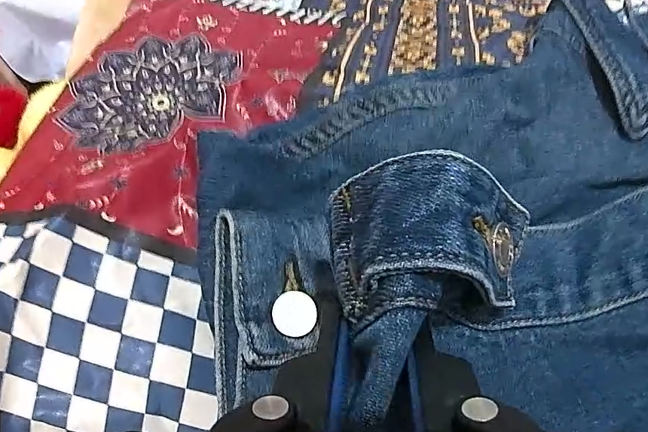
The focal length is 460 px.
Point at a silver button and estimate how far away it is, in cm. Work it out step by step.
Pixel: (294, 310)
Edges: (294, 291), (294, 338)
Span in the image = 338 − 291 = 47 px
Physical span ≈ 1.6 cm
Distance = focal length × physical span ÷ span in the image = 460 × 1.6 ÷ 47 = 15.7 cm
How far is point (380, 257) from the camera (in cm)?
11.8
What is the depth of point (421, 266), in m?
0.115
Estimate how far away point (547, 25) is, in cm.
22.5
